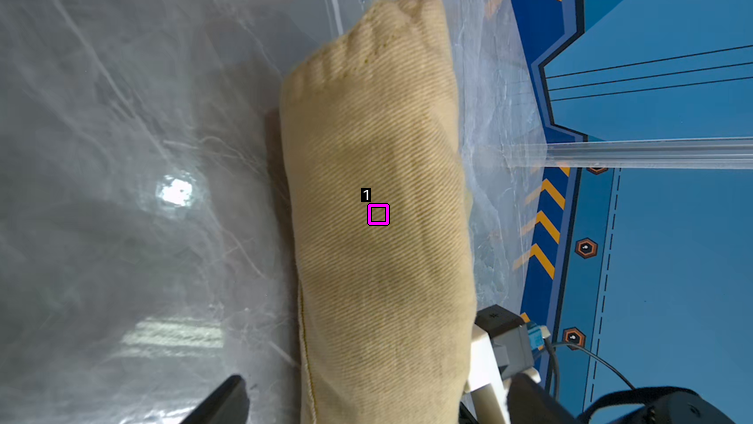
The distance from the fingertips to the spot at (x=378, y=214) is 56 millimeters.
